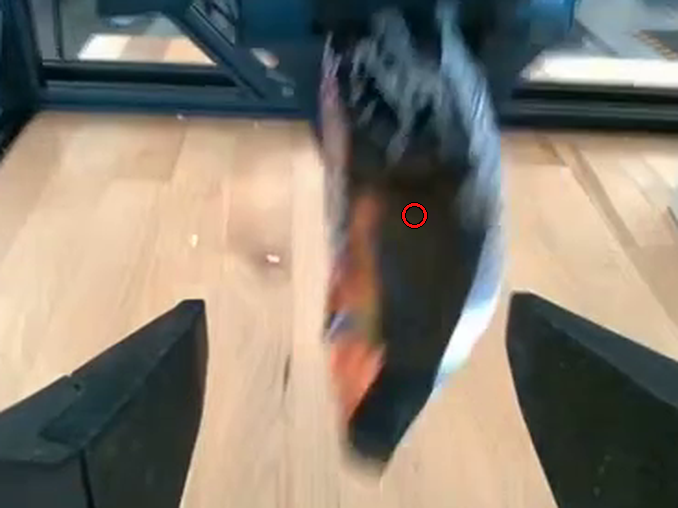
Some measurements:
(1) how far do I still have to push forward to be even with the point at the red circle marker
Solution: about 4.4 centimetres
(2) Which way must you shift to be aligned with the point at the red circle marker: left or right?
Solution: right
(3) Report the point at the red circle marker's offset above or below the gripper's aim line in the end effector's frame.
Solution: up: 0.7 centimetres
